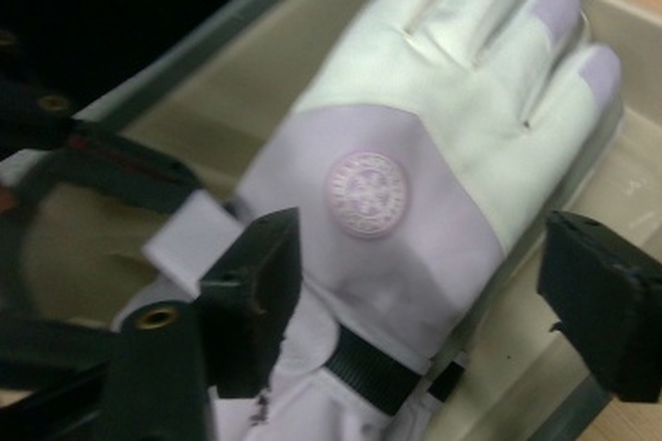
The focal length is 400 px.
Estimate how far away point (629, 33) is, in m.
0.178
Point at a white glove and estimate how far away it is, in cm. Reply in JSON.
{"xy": [425, 173], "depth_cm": 14.2}
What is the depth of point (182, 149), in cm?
18.9
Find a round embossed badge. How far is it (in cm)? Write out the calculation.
Location: (365, 193)
Edge pixels: (366, 153), (366, 236)
Size in the image = 236 - 153 = 83 px
Physical size ≈ 2.8 cm
Depth = focal length × physical size / size in the image = 400 × 2.8 / 83 = 13.5 cm
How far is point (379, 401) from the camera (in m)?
0.123
